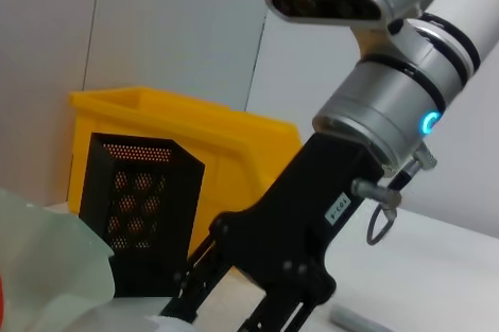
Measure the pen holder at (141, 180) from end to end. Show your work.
True size: about 13.1 cm
Opposite edges: (125, 296), (149, 138)
Apparent size = sqrt((149 - 125)^2 + (296 - 138)^2) = 160 px
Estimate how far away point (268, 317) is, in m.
0.337
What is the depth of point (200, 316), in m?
0.484
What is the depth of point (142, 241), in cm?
48.1
